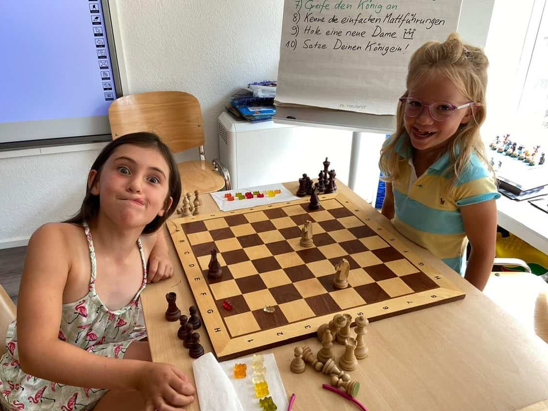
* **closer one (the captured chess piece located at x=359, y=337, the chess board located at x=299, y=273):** The captured chess piece.
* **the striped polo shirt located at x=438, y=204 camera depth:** 1.263 meters.
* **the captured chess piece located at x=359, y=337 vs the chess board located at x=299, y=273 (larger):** The chess board.
